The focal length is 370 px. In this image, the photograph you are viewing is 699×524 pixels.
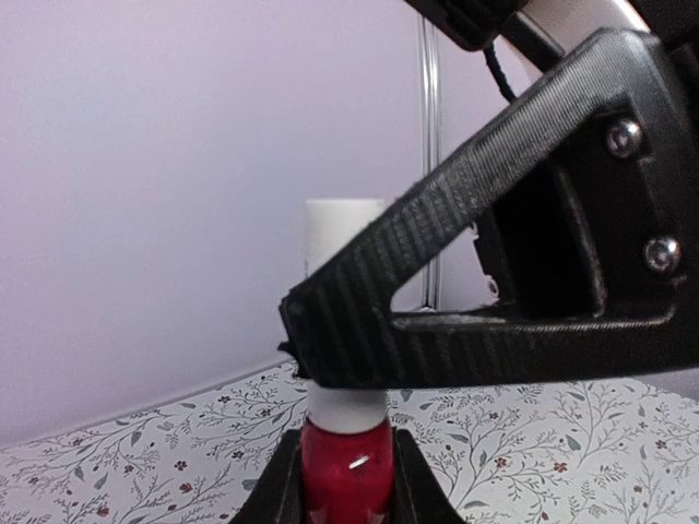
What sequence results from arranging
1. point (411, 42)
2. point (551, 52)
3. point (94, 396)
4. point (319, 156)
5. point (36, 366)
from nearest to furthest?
point (551, 52) < point (36, 366) < point (94, 396) < point (319, 156) < point (411, 42)

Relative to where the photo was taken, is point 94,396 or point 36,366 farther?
point 94,396

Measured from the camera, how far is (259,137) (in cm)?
55.2

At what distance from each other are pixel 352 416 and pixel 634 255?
6.2 cm

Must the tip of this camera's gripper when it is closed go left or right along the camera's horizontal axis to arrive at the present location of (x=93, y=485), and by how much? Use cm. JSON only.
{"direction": "left", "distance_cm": 30.5}

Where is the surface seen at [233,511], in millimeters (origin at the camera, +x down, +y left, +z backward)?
(268, 119, -317)

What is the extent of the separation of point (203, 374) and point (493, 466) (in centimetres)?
45.1

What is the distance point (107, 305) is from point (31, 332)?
0.126 m

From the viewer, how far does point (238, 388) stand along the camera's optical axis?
21.51 inches

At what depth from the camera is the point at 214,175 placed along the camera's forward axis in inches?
20.49

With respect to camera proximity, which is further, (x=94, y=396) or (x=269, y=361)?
(x=269, y=361)

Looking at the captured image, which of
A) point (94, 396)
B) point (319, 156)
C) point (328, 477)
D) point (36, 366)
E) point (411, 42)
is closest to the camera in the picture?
point (328, 477)

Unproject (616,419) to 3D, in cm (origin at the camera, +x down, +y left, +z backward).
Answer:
(22.9, -38.0, -39.4)

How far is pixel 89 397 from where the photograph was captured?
44.1cm

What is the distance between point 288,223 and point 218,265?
0.453 ft

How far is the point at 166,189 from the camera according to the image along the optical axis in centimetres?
47.8

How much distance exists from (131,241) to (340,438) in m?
0.495

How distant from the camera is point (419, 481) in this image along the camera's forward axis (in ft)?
0.213

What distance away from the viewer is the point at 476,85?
0.675m

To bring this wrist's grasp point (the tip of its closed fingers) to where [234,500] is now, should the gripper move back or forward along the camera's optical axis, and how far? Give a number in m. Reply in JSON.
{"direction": "forward", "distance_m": 0.239}

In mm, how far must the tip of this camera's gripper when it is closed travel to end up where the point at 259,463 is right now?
370

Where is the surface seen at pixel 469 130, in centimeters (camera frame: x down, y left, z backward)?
(-26.4, -25.6, -71.6)

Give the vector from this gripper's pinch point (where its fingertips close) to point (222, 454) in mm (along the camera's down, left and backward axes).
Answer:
(194, 154, -309)

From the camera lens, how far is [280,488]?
61 mm

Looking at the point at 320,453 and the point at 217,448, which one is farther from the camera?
the point at 217,448

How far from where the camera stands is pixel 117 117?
16.25 inches

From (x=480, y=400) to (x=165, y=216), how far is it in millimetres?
523
